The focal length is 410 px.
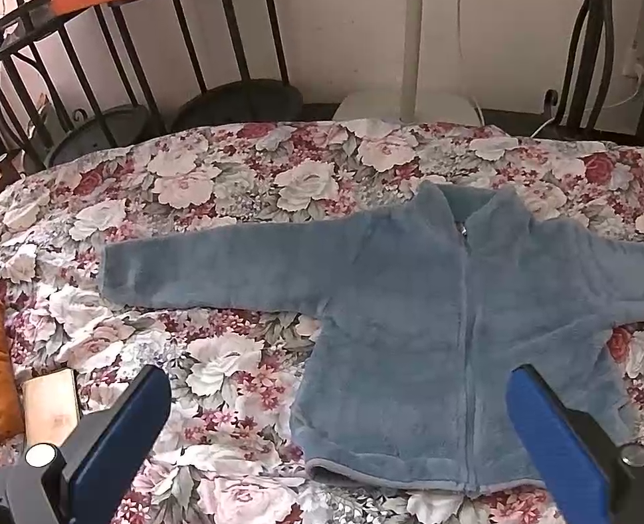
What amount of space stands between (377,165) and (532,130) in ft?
1.79

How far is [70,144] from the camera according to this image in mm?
1009

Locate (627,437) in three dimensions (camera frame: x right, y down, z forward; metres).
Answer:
(0.289, 0.169, 0.281)

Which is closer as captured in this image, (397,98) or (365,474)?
(365,474)

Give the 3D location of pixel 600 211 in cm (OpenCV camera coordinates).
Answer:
(41.2, -7.5, 50.2)

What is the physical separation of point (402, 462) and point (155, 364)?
29.7 centimetres

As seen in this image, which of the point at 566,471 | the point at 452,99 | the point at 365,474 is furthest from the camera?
the point at 452,99

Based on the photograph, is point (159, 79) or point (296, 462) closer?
point (296, 462)

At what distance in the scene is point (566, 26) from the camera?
75.9 centimetres

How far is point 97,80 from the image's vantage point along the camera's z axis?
3.272 feet

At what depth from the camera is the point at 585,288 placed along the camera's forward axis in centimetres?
43.2

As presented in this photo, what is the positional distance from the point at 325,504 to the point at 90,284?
1.384 feet

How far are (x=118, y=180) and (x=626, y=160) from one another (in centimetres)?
85.8

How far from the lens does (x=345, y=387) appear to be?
0.41 meters

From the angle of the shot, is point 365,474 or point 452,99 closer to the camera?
point 365,474

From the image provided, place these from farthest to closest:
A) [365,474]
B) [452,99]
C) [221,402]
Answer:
[452,99] → [221,402] → [365,474]

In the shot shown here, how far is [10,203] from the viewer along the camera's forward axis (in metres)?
0.63

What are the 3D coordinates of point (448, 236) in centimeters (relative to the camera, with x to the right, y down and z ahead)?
(16.0, -3.2, 50.1)

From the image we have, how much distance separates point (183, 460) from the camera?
1.183 ft

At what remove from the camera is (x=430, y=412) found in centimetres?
37.3

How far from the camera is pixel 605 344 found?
0.38 metres

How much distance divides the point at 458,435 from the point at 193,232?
41.7 cm

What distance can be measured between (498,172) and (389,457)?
0.44 metres
